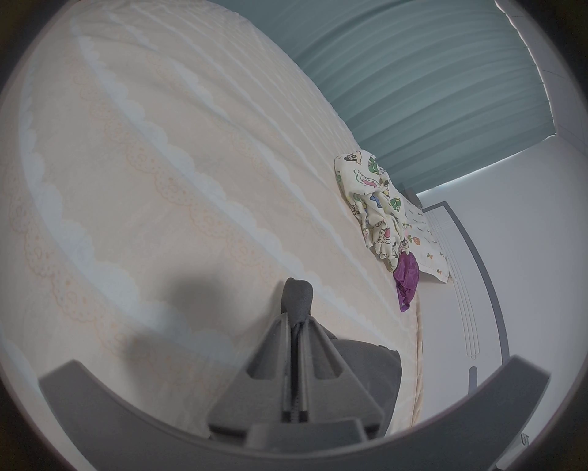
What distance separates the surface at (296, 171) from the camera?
~0.182 metres
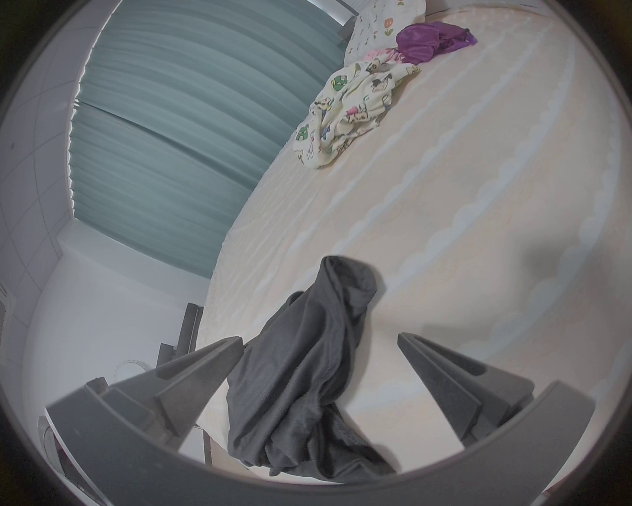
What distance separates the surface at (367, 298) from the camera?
~0.138 metres
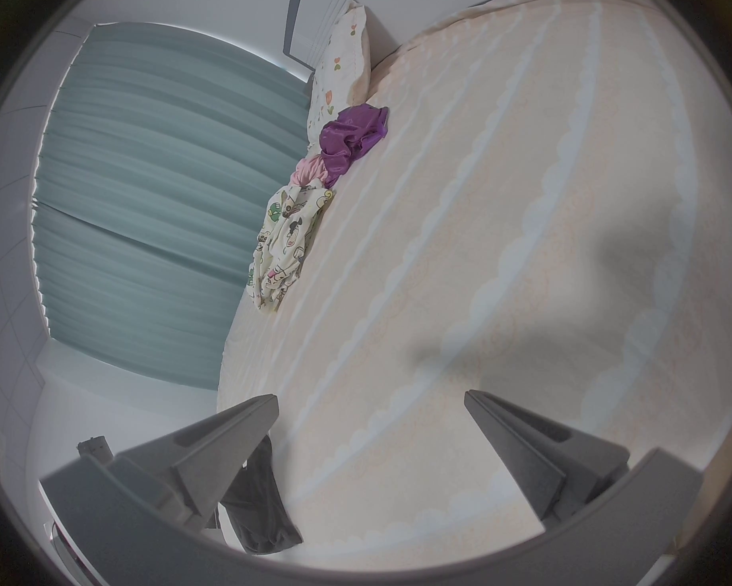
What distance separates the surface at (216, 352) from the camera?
~1.861 metres
